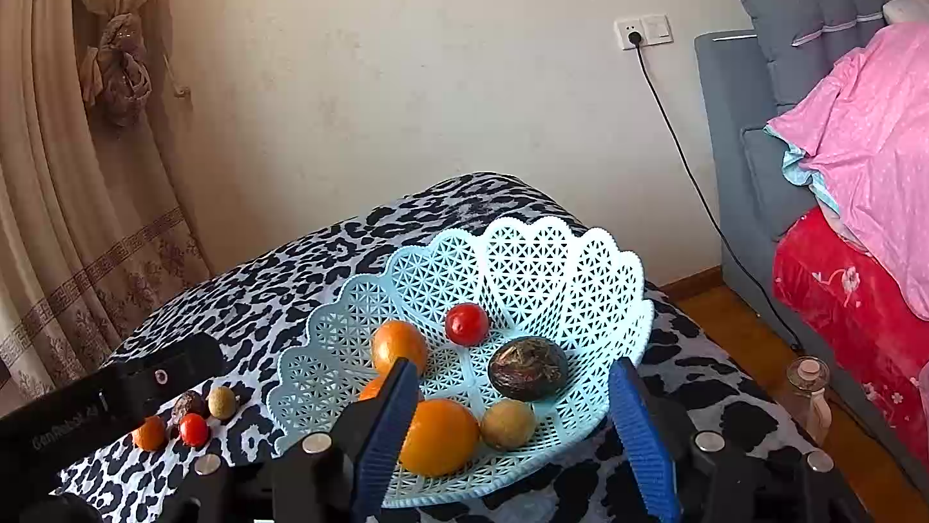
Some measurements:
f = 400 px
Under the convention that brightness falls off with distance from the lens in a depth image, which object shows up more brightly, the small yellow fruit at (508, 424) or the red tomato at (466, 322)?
the small yellow fruit

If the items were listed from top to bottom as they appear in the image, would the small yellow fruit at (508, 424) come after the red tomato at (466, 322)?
yes

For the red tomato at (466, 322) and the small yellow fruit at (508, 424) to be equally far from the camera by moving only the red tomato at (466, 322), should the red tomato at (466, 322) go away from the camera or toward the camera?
toward the camera

